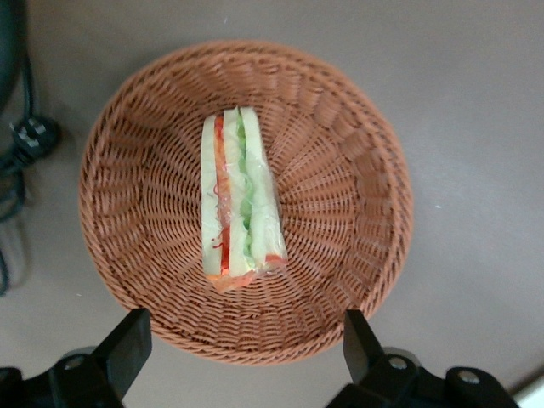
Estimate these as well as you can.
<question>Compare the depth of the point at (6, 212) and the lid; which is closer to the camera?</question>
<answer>No lid visible</answer>
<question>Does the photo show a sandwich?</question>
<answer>Yes</answer>
